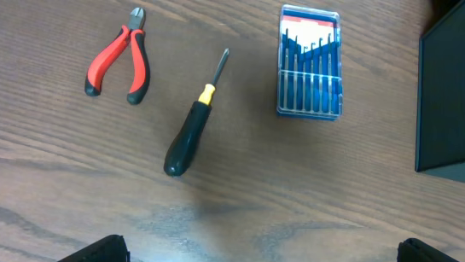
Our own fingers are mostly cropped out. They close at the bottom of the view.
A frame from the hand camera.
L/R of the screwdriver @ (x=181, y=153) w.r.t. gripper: left
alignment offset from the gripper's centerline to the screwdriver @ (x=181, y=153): 0.078 metres left / 0.041 metres down
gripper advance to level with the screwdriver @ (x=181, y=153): 0.163 metres
